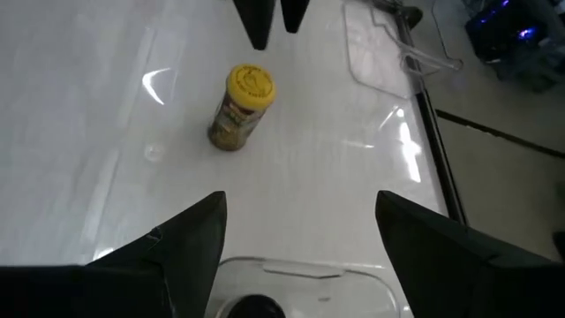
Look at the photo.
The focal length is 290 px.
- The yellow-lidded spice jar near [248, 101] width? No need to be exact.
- Around 4 cm
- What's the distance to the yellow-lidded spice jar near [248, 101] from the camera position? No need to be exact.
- Around 27 cm
